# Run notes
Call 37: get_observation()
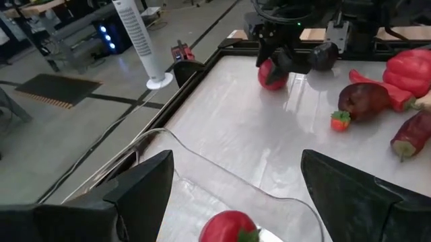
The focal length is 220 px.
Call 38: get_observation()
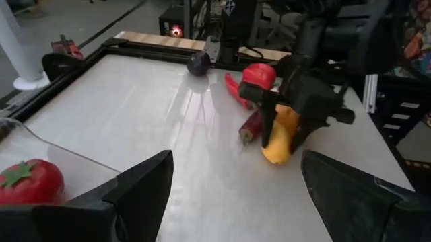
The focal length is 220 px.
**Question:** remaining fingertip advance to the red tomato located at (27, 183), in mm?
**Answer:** 125 mm.

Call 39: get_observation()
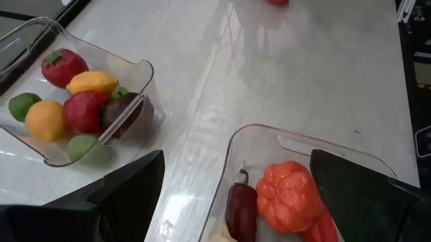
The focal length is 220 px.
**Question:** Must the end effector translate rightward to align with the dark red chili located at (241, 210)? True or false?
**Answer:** True.

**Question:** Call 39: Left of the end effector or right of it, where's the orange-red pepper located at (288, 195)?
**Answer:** Right.

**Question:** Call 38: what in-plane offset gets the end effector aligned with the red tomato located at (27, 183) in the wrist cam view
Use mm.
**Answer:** Left by 242 mm / down by 104 mm.

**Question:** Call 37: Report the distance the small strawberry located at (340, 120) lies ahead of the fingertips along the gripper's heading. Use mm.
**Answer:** 245 mm.

